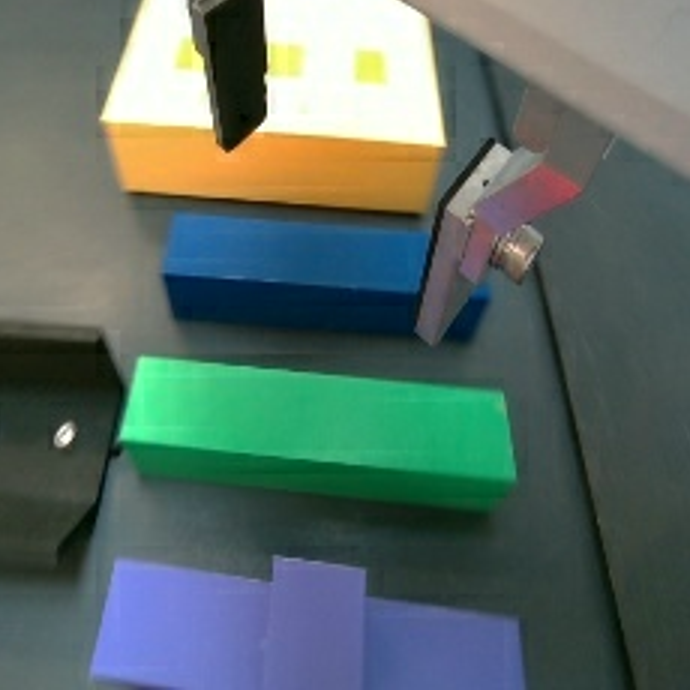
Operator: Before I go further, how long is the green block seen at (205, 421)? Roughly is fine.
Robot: around 0.20 metres
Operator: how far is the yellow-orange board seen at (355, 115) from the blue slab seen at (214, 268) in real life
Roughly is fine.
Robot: around 0.13 metres
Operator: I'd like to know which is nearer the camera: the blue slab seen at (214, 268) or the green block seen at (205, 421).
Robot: the green block
